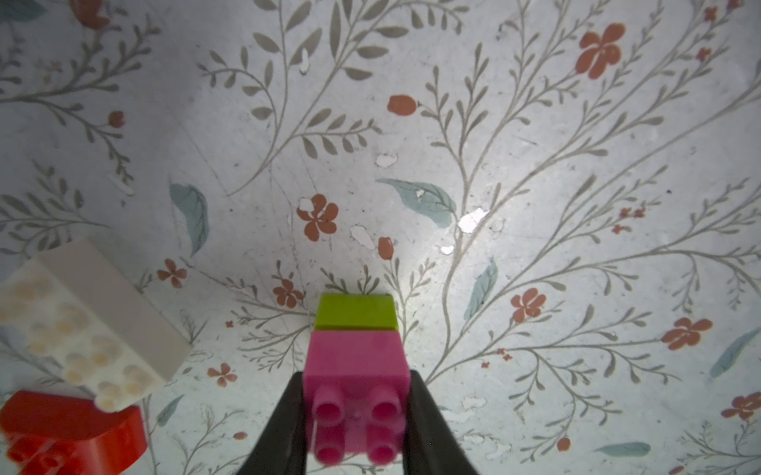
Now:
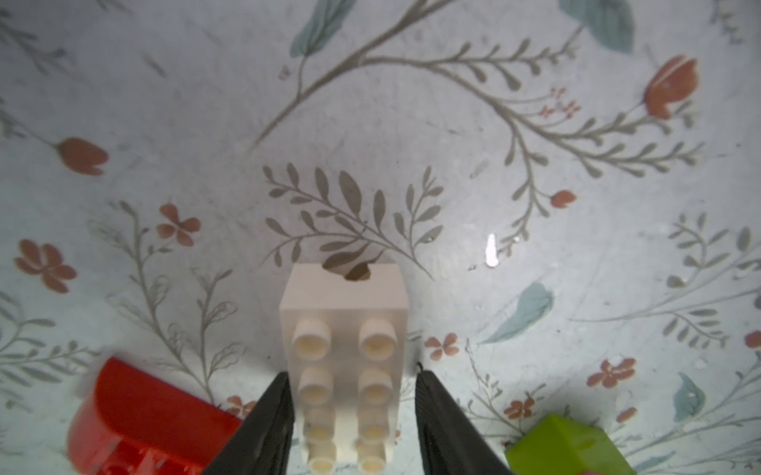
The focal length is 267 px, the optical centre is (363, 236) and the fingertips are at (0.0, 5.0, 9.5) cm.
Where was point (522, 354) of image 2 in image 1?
[230, 245]
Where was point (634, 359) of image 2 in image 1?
[320, 194]
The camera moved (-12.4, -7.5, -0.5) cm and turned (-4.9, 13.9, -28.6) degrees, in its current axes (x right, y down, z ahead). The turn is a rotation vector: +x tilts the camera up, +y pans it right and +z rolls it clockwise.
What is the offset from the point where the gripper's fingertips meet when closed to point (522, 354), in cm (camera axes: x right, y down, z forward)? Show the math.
In image 1: (230, 245)
Lens distortion: small
Without the rotation = (230, 245) rotated by (4.9, -13.9, 28.6) degrees = (158, 128)
Disparity in x = 158 - 522 = -364 px
Pixels from centre = 158 - 363 = -205 px
Depth = (focal length × move right - pixels from centre × move ahead) / disparity = (267 × (-12.4) - (-205) × (-0.5)) / (-364) = (-3310.8 - 102.5) / (-364) = -3413.3 / (-364) = 9.4 cm
Right of the camera ≈ 5.6 cm
Down from the camera ≈ 3.9 cm
From the fingertips = (right, down, depth) - fingertips = (5.6, 3.9, 9.4) - (0.0, 5.0, 9.5) = (5.6, -1.1, -0.1) cm
Would closing now pinch that exact spot? no
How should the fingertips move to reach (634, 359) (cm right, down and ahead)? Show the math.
In image 1: (320, 194)
Lens distortion: small
Without the rotation = (320, 194) rotated by (4.9, -13.9, 28.6) degrees = (285, 134)
Disparity in x = 285 - 634 = -349 px
Pixels from centre = 285 - 363 = -78 px
Depth = (focal length × move right - pixels from centre × move ahead) / disparity = (267 × (-12.4) - (-78) × (-0.5)) / (-349) = (-3310.8 - 39) / (-349) = -3349.8 / (-349) = 9.6 cm
Right of the camera ≈ 9.8 cm
Down from the camera ≈ 4.2 cm
From the fingertips = (right, down, depth) - fingertips = (9.8, 4.2, 9.6) - (0.0, 5.0, 9.5) = (9.8, -0.8, 0.1) cm
Would closing now pinch that exact spot? no
